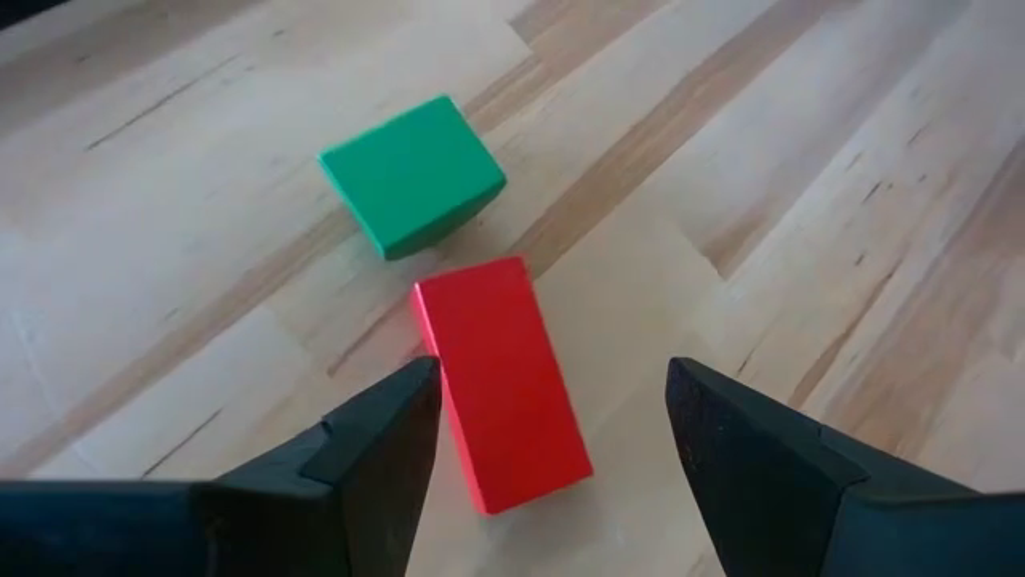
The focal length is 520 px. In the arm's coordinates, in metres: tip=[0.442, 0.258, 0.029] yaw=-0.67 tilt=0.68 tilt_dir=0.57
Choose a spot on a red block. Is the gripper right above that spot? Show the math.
Red block: at (474, 303)
Going straight down, the gripper lands at: (531, 395)
Offset right in the image ≈ -0.016 m
Offset up in the image ≈ 0.023 m
Image right, in the arm's axes = (cos(yaw), sin(yaw)) = (cos(-0.67), sin(-0.67)) = (0.784, -0.621)
Image up, in the arm's axes = (-sin(yaw), cos(yaw)) = (0.621, 0.784)
Move = offset right * image right + offset up * image up = -0.016 * (0.784, -0.621) + 0.023 * (0.621, 0.784) = (0.002, 0.028) m
New position = tip + move = (0.442, 0.258) + (0.002, 0.028) = (0.444, 0.286) m
Distance to move = sqrt(0.002^2 + 0.028^2) = 0.028 m
Lined up (within 0.02 m)? 0.028 >= 0.02, so no
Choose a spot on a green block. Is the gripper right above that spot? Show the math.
Green block: at (414, 173)
Going straight down, the gripper lands at: (531, 395)
Offset right in the image ≈ -0.034 m
Offset up in the image ≈ 0.054 m
Image right, in the arm's axes = (cos(yaw), sin(yaw)) = (cos(-0.67), sin(-0.67)) = (0.784, -0.621)
Image up, in the arm's axes = (-sin(yaw), cos(yaw)) = (0.621, 0.784)
Move = offset right * image right + offset up * image up = -0.034 * (0.784, -0.621) + 0.054 * (0.621, 0.784) = (0.007, 0.063) m
New position = tip + move = (0.442, 0.258) + (0.007, 0.063) = (0.449, 0.321) m
Distance to move = sqrt(0.007^2 + 0.063^2) = 0.063 m
Lined up (within 0.02 m)? 0.063 >= 0.02, so no
